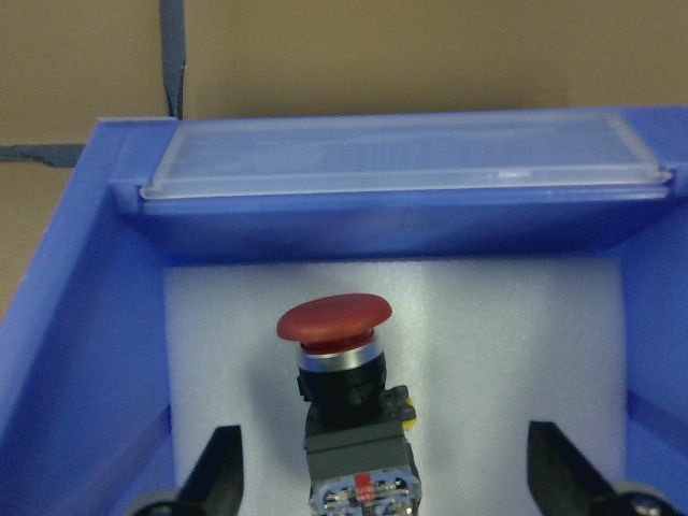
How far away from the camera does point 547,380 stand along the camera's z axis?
0.191m

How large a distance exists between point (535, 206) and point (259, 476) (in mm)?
142

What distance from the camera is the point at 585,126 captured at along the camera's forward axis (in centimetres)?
16.2

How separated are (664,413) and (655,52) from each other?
150mm

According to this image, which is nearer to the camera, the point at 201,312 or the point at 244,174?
the point at 244,174

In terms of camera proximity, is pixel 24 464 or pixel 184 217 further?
pixel 184 217

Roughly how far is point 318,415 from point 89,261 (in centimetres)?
8.5

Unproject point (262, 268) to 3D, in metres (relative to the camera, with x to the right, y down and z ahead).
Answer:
(-0.032, 0.004, 0.189)

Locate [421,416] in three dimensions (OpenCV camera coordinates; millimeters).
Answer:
(29, 61, 193)

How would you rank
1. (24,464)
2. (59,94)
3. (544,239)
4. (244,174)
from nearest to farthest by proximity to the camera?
(24,464)
(244,174)
(544,239)
(59,94)

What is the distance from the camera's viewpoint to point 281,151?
0.517ft

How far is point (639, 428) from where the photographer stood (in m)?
0.183

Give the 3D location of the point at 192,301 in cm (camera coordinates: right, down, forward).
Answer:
(-5.8, 1.6, 18.8)

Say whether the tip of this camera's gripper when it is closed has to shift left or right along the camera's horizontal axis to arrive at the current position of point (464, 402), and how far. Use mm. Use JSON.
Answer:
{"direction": "right", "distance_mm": 34}

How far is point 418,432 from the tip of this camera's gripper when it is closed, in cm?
3.8

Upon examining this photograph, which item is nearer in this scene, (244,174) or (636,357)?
(244,174)

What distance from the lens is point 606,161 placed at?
151 millimetres

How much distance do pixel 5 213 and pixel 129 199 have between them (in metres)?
0.110

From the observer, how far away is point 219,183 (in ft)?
0.489

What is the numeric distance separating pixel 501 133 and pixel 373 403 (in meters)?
0.096

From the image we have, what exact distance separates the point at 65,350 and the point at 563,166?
0.146 m

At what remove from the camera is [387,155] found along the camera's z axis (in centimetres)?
15.5

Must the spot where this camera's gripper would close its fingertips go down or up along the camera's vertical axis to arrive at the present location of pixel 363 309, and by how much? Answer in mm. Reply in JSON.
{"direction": "up", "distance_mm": 41}

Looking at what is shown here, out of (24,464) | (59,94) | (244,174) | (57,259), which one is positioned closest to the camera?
(24,464)

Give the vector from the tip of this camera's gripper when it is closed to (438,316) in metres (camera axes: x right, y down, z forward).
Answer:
(0.023, -0.035, 0.030)

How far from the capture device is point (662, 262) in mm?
165

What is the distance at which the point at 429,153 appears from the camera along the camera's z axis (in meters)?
0.156
